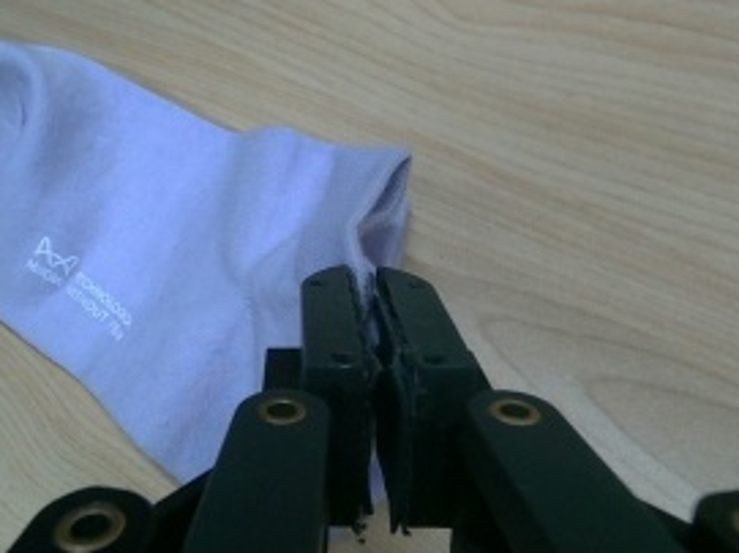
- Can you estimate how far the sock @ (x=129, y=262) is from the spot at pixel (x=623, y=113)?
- 14.8 cm
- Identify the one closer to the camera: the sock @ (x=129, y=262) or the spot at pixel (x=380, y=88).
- the sock @ (x=129, y=262)
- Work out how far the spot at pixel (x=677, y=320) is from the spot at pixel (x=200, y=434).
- 11.7 cm
